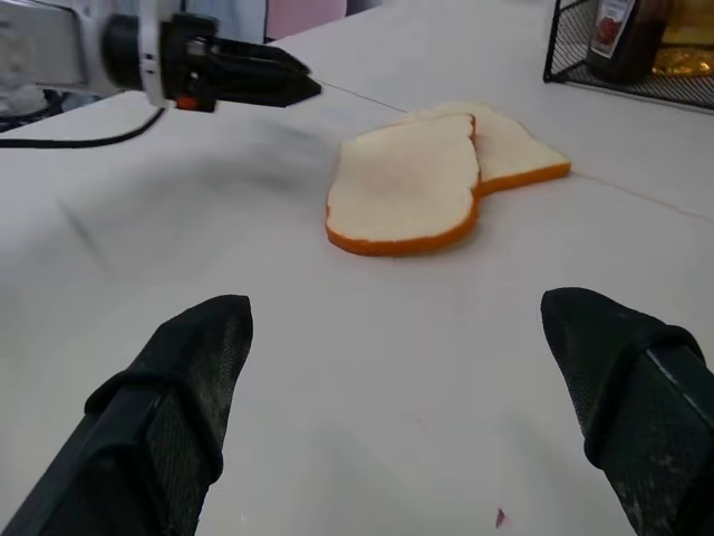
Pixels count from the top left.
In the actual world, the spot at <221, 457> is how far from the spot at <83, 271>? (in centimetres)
About 28.2 cm.
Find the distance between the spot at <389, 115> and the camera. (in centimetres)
Its depth is about 43.5 cm.
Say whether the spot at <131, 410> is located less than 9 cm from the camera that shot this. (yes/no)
Yes.
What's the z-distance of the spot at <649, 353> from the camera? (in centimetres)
Its depth is about 6.6 cm.
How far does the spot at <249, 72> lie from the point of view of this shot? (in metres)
0.301 m or so.
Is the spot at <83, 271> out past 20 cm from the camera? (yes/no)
Yes.
